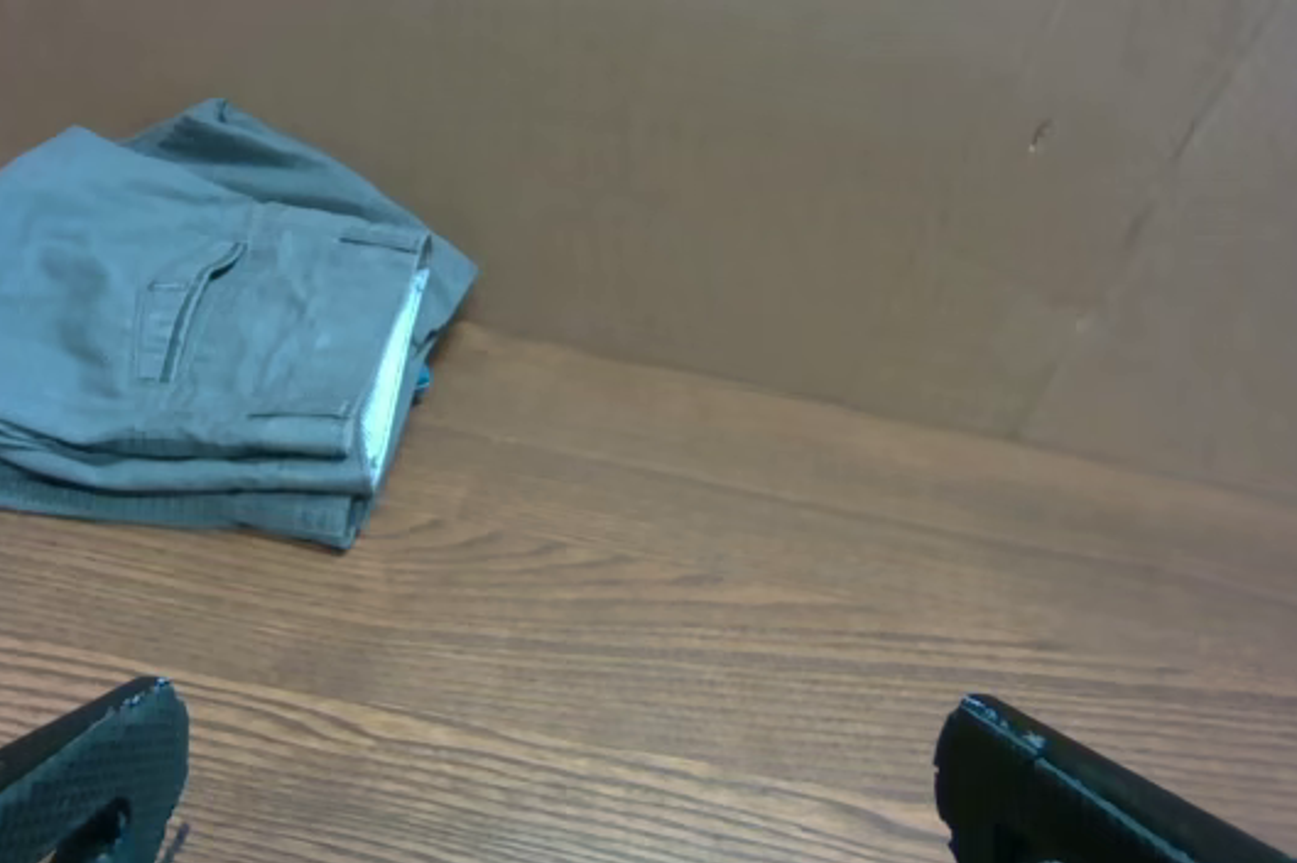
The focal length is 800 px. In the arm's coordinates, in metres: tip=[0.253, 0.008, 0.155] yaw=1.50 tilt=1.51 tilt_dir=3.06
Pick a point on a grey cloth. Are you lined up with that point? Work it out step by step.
Grey cloth: at (111, 356)
Where the gripper would land if it went straight down: below the picture
Gap right in the picture ≈ -0.195 m
Gap up in the picture ≈ 0.274 m
Picture right, in the arm's axes = (cos(yaw), sin(yaw)) = (cos(1.50), sin(1.50)) = (0.071, 0.997)
Picture up, in the arm's axes = (-sin(yaw), cos(yaw)) = (-0.997, 0.071)
Move = gap right · picture right + gap up · picture up = -0.195 · (0.071, 0.997) + 0.274 · (-0.997, 0.071) = (-0.287, -0.175) m
Target = tip + move = (0.253, 0.008) + (-0.287, -0.175) = (-0.034, -0.167) m
Length of the move = √((-0.287)² + (-0.175)²) = 0.336 m
Lined up (within 0.02 m)? 0.336 ≥ 0.02, so no
